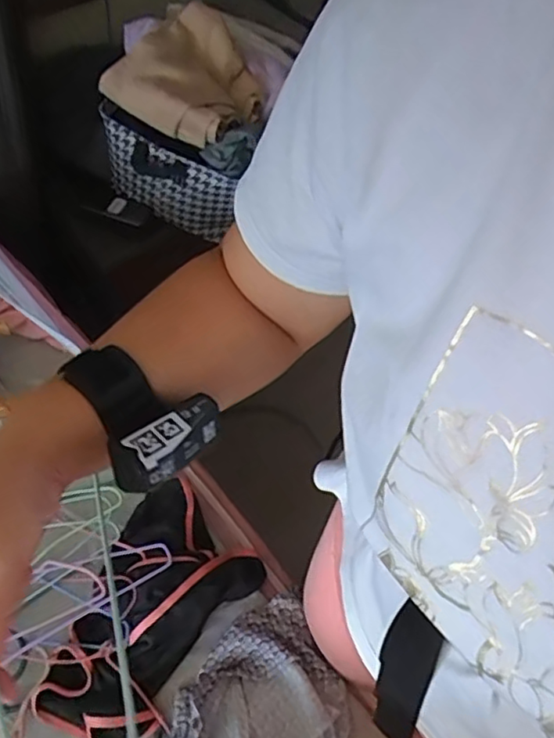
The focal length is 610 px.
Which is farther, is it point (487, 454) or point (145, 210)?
point (145, 210)

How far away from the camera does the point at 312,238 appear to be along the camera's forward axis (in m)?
0.321

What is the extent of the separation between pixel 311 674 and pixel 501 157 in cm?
66.1

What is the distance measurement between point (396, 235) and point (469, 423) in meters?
0.083

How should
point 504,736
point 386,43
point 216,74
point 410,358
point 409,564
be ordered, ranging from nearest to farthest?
1. point 386,43
2. point 410,358
3. point 409,564
4. point 504,736
5. point 216,74

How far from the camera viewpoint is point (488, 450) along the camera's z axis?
9.83 inches

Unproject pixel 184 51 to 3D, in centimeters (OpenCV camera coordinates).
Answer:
(-15.3, -52.3, 102.6)

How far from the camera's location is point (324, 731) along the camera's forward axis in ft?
2.147

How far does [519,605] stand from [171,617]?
538mm

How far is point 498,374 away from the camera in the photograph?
0.767 ft

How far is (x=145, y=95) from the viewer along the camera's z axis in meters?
1.037

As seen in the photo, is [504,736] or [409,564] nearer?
[409,564]

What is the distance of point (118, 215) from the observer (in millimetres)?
1126

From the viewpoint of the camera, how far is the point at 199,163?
102.3 centimetres

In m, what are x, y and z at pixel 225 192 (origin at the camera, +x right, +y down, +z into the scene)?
(-0.087, -0.300, 1.055)

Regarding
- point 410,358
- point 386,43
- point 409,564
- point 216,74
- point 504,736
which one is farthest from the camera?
point 216,74

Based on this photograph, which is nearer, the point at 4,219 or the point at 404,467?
the point at 404,467

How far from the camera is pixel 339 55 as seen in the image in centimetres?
24.7

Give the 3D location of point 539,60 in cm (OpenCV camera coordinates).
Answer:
(8.4, -9.8, 19.9)

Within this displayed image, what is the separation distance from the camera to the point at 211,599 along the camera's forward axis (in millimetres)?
732

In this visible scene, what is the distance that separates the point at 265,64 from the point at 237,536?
781 mm

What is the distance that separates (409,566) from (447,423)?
0.088 meters

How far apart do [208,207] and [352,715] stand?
2.688 feet
